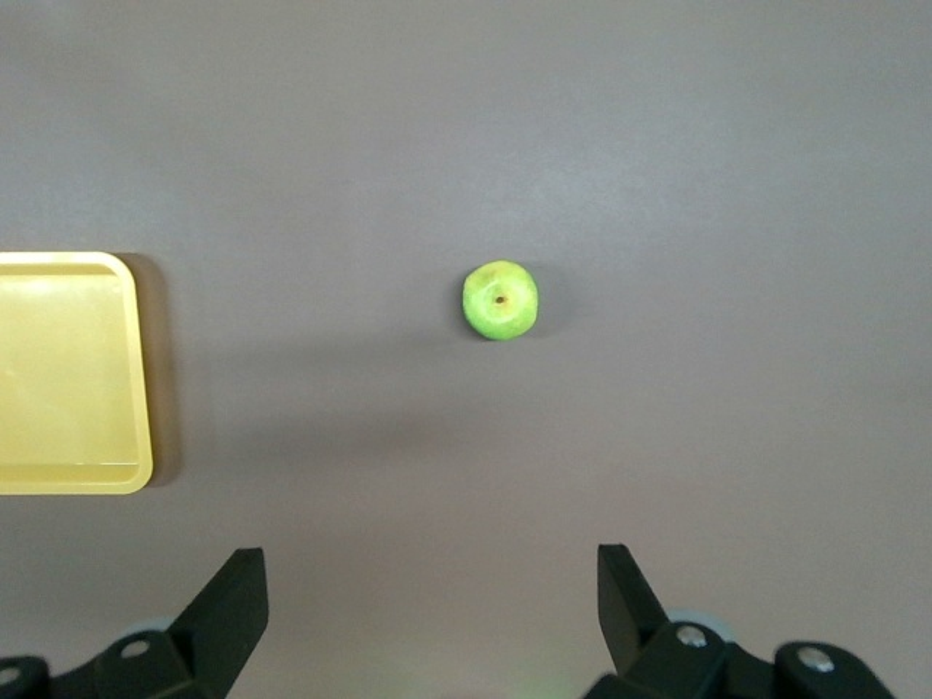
After exchanging the two side halves of this picture, would the left half contain the tray located at (73,382)? no
Should the operator aim the camera further left or right to push the tray located at (73,382) out of the frame sooner? right
